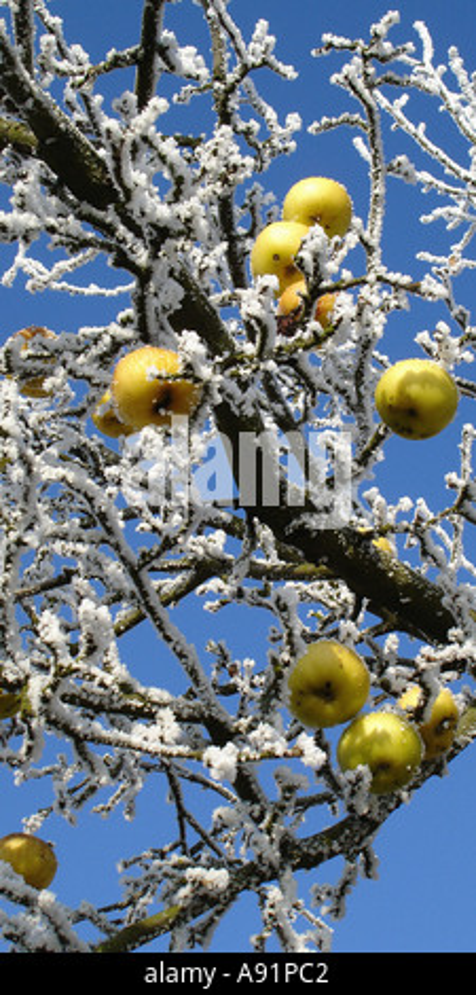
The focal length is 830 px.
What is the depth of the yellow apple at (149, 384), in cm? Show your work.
Endpoints: (110, 390), (200, 390)
Real size ~ 27.6 cm
Size in the image = 200 - 110 = 90 px
Depth = focal length * real size / size in the image = 830 * 27.6 / 90 = 254.5 cm
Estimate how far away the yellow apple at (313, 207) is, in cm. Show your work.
Endpoints: (282, 207), (352, 207)
Real size ~ 30.8 cm
Size in the image = 352 - 282 = 70 px
Depth = focal length * real size / size in the image = 830 * 30.8 / 70 = 365.2 cm
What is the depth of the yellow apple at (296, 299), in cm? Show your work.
Endpoints: (277, 304), (335, 304)
Real size ~ 23.4 cm
Size in the image = 335 - 277 = 58 px
Depth = focal length * real size / size in the image = 830 * 23.4 / 58 = 334.9 cm
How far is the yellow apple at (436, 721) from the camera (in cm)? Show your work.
Endpoints: (410, 686), (444, 753)
Real size ~ 31.5 cm
Size in the image = sqrt((444 - 410)**2 + (753 - 686)**2) = 75 px
Depth = focal length * real size / size in the image = 830 * 31.5 / 75 = 348.6 cm
